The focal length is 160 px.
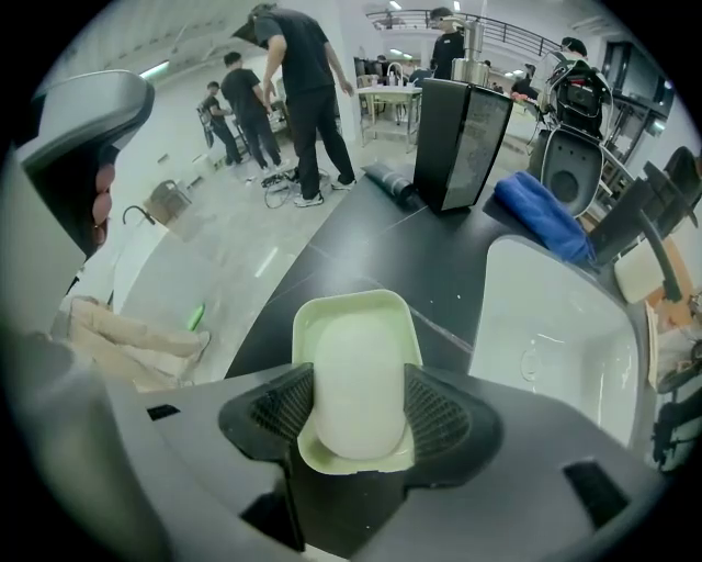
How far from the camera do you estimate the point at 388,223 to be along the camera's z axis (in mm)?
178

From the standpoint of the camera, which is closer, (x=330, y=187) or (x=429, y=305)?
(x=429, y=305)

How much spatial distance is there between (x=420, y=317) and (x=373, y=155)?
8.343ft

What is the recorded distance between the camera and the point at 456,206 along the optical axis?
17.0 centimetres

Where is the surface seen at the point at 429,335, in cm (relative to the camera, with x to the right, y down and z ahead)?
(6.0, 4.1, 12.4)

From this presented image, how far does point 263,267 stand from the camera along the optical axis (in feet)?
4.180

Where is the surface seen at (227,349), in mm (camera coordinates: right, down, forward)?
(-931, 476, 1003)

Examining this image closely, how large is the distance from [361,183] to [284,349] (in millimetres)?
229

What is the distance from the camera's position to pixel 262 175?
210.1 centimetres

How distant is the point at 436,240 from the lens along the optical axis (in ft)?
0.527

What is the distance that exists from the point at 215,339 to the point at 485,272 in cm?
157.9

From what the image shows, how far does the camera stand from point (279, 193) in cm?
172.8

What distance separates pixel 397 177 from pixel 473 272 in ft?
0.460

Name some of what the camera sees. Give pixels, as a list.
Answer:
- light green dish [354,307]
- black box [462,127]

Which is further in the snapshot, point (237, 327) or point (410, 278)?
point (237, 327)

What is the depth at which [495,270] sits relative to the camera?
0.141 meters

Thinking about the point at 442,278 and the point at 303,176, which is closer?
the point at 442,278

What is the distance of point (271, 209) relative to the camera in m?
1.616
